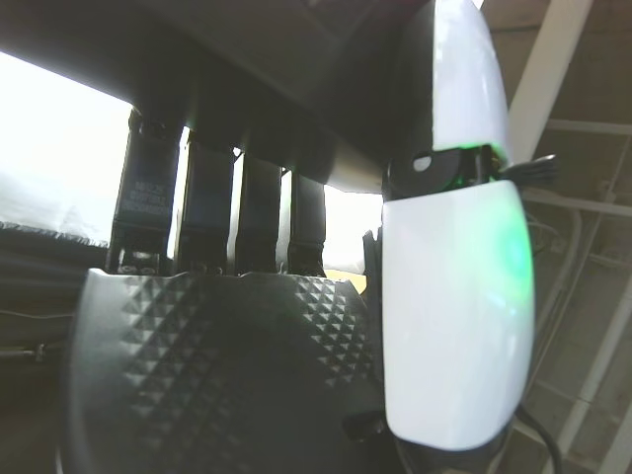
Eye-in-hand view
Do you think the spot at pixel (569, 316) or the spot at pixel (48, 134) is closer to the camera?
Answer:
spot at pixel (48, 134)
Estimate depth: the spot at pixel (607, 403). In inches, please. A rough figure will do. Digits only.
Answer:
74
Looking at this photo, what's the depth of the spot at pixel (61, 250) in inches? A rough figure will do. Digits only.
Answer:
13
I'm wondering how far the spot at pixel (10, 355) is from the spot at pixel (14, 85). In inches, please. A rough figure will do. Digits only.
Answer:
14
depth from camera for the spot at pixel (582, 231)
In inches, please. A rough figure will do. Digits only.
Answer:
83
